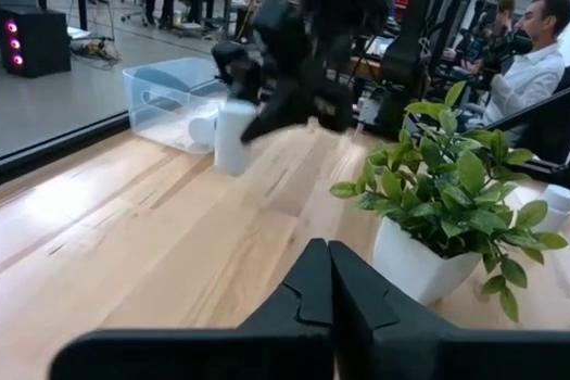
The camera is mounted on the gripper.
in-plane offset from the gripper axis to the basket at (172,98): 17.8 centimeters to the left / 2.2 centimeters up
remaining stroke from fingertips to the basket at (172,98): 37.9 centimeters
